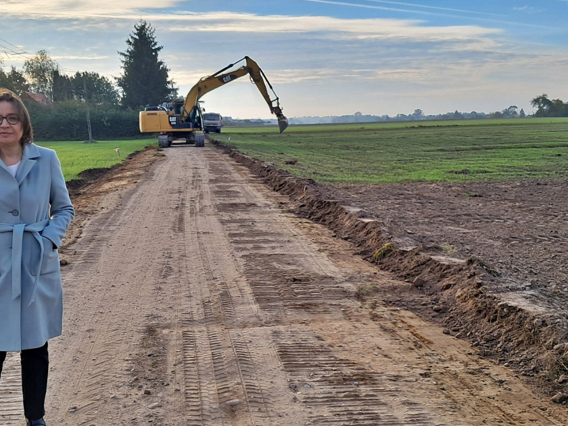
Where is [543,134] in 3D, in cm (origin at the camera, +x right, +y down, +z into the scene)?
(2071, -625, 5264)

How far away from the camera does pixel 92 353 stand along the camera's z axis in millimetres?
4867

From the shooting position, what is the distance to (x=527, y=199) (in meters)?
14.5

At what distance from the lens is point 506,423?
387cm

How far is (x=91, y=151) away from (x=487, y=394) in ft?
122

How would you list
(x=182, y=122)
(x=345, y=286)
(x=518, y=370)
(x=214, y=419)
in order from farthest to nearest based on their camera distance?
(x=182, y=122) → (x=345, y=286) → (x=518, y=370) → (x=214, y=419)

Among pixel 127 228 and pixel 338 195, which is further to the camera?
pixel 338 195

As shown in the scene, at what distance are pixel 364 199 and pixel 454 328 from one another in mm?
8518

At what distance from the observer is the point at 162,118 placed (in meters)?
36.4

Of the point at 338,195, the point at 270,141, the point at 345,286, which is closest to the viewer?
the point at 345,286

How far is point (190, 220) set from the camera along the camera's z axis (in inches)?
438

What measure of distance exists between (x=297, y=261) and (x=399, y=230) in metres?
2.28

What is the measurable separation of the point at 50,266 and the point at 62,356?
1.65m

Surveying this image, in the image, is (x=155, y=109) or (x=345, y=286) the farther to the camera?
(x=155, y=109)

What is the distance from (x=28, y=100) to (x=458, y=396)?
241 feet

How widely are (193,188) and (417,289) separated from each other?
995 cm

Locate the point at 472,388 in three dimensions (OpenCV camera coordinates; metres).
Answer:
(1.26, 1.17, 4.38)

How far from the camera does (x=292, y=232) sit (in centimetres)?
999

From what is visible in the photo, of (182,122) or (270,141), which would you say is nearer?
(182,122)

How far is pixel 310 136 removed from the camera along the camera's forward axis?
210ft

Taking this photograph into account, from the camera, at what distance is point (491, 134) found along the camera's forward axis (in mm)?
58545

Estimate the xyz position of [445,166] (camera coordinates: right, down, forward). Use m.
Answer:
(6.20, -1.79, 25.19)

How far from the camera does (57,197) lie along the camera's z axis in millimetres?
3578
